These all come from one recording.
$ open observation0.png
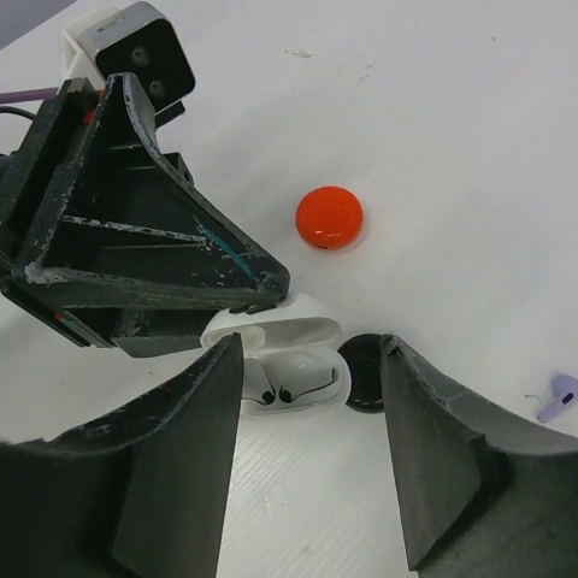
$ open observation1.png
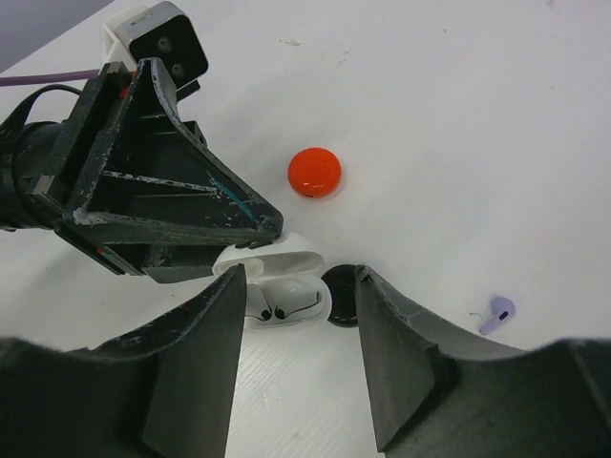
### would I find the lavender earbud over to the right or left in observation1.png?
Right.

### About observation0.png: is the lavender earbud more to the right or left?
Right.

